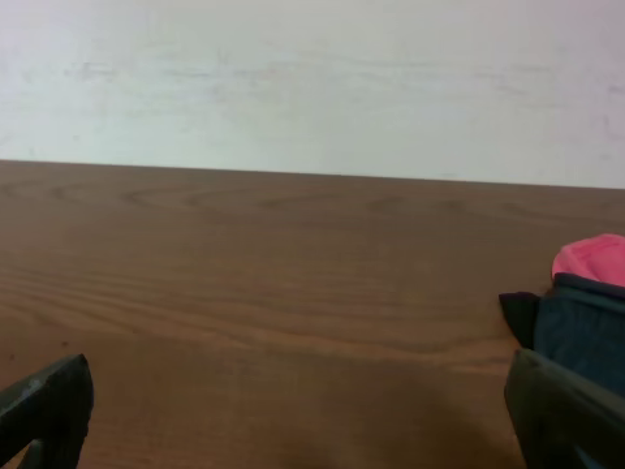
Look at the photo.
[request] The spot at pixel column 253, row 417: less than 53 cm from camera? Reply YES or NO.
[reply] YES.
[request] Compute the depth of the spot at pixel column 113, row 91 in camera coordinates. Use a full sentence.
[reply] The camera sees the spot at pixel column 113, row 91 at a depth of 58.7 cm.
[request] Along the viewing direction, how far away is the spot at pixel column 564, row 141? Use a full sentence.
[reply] The spot at pixel column 564, row 141 appears at a camera distance of 54.9 cm.
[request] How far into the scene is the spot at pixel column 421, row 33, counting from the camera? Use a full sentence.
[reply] Measured from the camera, the spot at pixel column 421, row 33 is 50.5 cm away.
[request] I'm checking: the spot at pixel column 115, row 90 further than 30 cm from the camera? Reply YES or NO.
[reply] YES.
